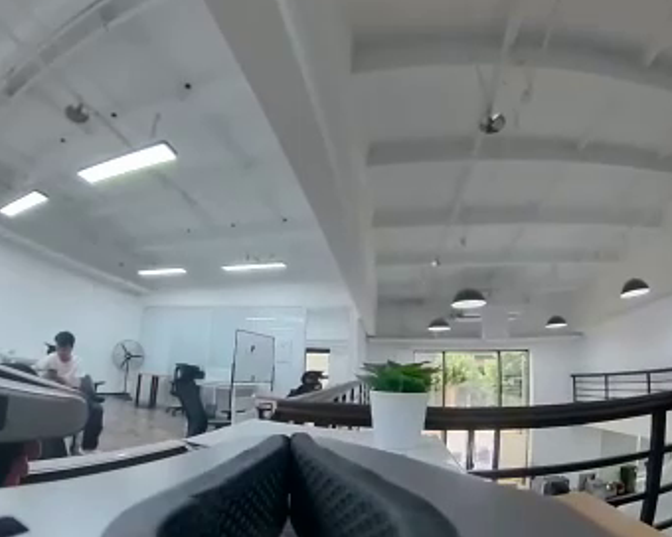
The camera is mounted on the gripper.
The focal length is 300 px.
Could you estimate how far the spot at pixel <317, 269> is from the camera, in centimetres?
Looks like 615.1 cm.

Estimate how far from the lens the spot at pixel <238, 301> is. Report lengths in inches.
241.7 in.

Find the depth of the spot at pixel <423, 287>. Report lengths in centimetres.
Maybe 662.8 cm.

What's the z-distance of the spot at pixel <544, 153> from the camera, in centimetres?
Its depth is about 343.5 cm.

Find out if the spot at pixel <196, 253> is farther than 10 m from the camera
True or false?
False

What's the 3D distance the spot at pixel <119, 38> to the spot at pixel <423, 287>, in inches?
It comes to 258.9 in.

